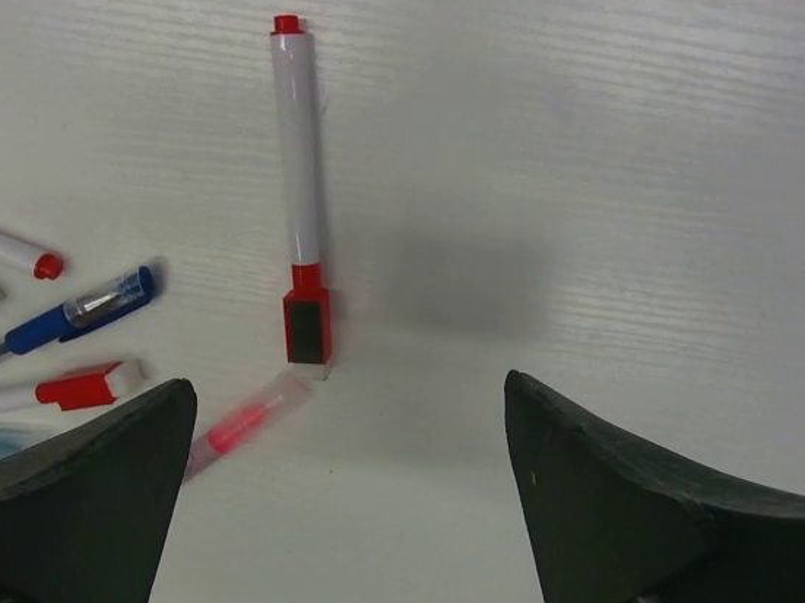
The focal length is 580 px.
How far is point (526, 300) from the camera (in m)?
0.188
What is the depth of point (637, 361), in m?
0.191
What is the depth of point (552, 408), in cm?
11.3
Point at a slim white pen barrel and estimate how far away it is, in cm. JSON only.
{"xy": [292, 51], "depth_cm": 16.6}
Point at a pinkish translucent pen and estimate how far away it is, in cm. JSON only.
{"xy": [285, 392], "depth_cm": 21.2}
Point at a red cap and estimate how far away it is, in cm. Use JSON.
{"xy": [285, 22], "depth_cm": 16.3}
